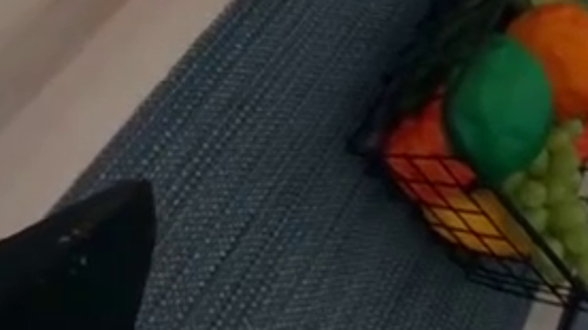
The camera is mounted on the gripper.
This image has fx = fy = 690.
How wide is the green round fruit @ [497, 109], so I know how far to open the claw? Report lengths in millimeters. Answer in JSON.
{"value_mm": 73}
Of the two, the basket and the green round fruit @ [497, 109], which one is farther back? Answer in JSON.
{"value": "basket"}
